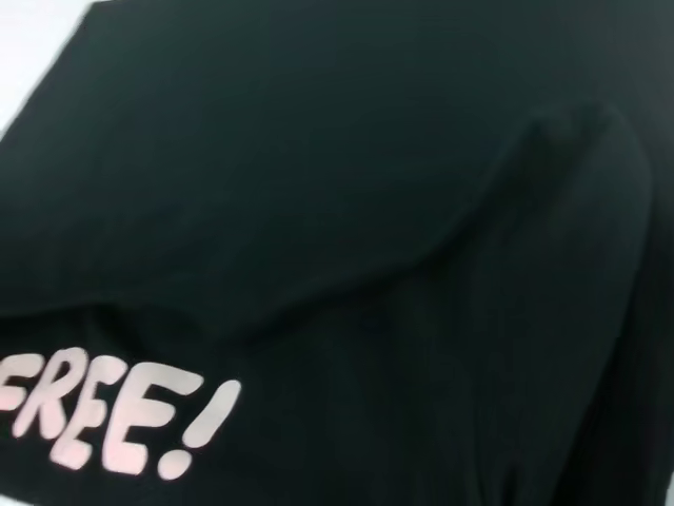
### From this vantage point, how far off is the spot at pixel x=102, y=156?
roughly 0.462 m

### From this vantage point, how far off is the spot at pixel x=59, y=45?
roughly 0.613 m

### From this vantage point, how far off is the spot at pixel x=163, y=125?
roughly 0.451 m

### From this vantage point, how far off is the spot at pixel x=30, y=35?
roughly 0.657 m

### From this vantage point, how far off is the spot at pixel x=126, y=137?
roughly 0.463 m

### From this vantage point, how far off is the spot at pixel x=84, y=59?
roughly 0.570 m

